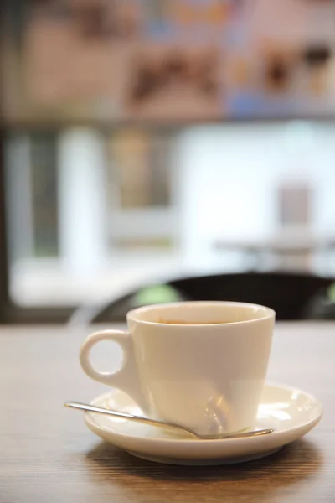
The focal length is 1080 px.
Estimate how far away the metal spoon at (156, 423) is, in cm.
63.8
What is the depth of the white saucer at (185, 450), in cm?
61.7
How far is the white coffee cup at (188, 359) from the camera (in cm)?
63.9
